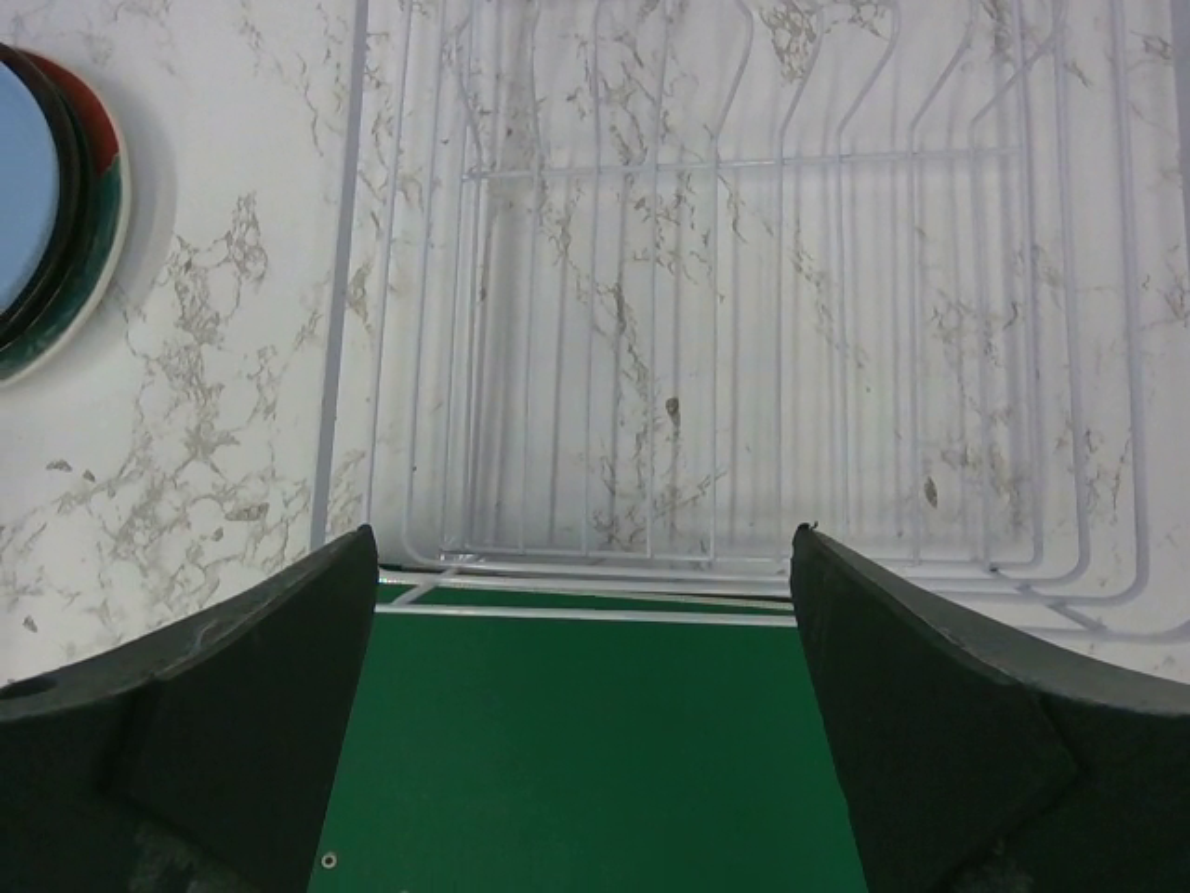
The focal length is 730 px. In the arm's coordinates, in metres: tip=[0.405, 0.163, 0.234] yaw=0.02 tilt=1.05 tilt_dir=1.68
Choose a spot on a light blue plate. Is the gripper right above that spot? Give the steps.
Light blue plate: pixel (30, 157)
Going straight down, the gripper lands at: (658, 564)
Offset right in the picture ≈ -0.329 m
Offset up in the picture ≈ 0.219 m
Picture right, in the arm's axes = (cos(yaw), sin(yaw)) = (cos(0.02), sin(0.02)) = (1.000, 0.020)
Picture up, in the arm's axes = (-sin(yaw), cos(yaw)) = (-0.020, 1.000)
Move = offset right · picture right + offset up · picture up = -0.329 · (1.000, 0.020) + 0.219 · (-0.020, 1.000) = (-0.333, 0.212) m
New position = tip + move = (0.405, 0.163) + (-0.333, 0.212) = (0.072, 0.375) m
Length of the move = √((-0.333)² + 0.212²) = 0.395 m
Lined up (within 0.02 m)? 0.395 ≥ 0.02, so no
